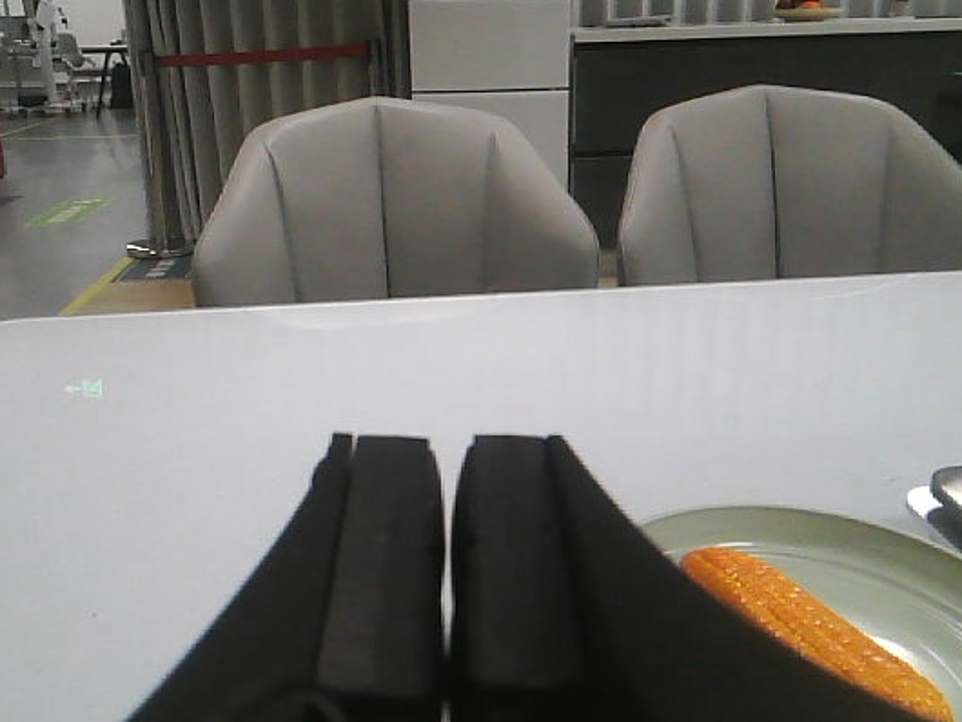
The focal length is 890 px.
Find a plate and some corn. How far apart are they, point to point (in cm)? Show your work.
Plate: at (932, 606), depth ≈ 39.8 cm
Corn: at (759, 592), depth ≈ 35.9 cm
Offset in the image plane ≈ 9.2 cm
Depth offset = 39.8 − 35.9 = 3.9 cm
Distance = √(offset in the image plane² + depth offset²) = √(9.2² + 3.9²) = 10.0 cm
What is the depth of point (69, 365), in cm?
72.4
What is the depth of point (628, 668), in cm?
6.9
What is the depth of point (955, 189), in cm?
110.3
